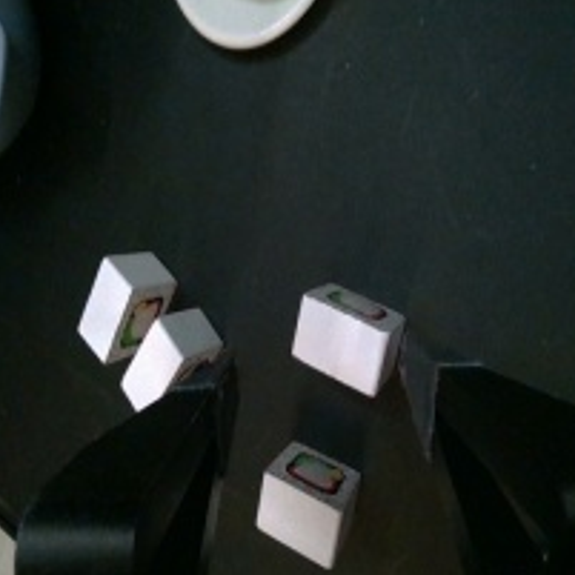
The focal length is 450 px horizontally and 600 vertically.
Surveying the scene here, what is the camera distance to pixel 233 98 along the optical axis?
232mm

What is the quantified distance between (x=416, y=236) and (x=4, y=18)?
0.224 metres

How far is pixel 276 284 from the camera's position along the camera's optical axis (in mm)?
226

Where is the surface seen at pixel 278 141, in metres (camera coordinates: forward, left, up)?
(0.222, 0.004, 0.053)

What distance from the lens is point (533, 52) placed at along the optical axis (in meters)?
0.174

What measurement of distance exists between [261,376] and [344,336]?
6.9cm

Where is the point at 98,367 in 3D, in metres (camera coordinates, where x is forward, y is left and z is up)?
(0.279, 0.117, -0.037)

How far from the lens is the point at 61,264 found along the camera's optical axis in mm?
289

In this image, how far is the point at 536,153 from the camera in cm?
17.5

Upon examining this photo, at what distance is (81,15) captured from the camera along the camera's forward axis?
0.273 metres

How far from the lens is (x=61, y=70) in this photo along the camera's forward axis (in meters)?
0.282

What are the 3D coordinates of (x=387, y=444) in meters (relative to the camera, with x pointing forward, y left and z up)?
(0.207, -0.047, -0.055)

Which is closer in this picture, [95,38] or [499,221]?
[499,221]

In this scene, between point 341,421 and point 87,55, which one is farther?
point 87,55

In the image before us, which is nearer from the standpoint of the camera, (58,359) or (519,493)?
(519,493)

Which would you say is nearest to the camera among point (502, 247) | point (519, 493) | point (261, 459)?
point (519, 493)

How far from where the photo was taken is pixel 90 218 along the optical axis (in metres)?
0.277

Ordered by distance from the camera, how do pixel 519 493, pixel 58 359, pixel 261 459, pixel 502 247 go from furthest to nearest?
pixel 58 359, pixel 261 459, pixel 502 247, pixel 519 493

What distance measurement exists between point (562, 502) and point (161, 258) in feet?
0.727

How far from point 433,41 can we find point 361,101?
3.5 cm

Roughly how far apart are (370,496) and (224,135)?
0.153m

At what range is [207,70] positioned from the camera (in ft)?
0.780
